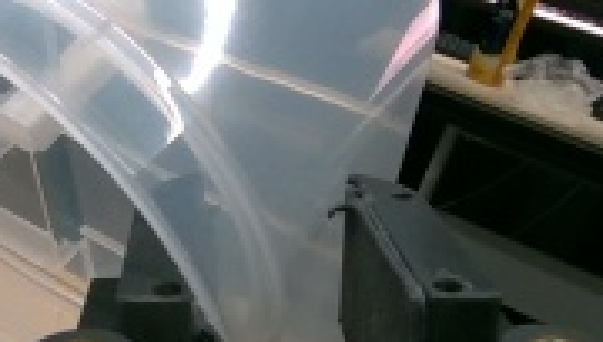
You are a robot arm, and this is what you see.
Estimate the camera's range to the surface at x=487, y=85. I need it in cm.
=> 122.7 centimetres.
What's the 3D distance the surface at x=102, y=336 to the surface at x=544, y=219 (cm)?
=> 182.0 centimetres.
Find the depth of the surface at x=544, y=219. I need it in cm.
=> 179.2 centimetres.
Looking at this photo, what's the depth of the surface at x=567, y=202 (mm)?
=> 1776 millimetres.
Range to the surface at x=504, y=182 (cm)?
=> 180.2 centimetres.
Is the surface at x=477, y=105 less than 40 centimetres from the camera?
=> Nope.
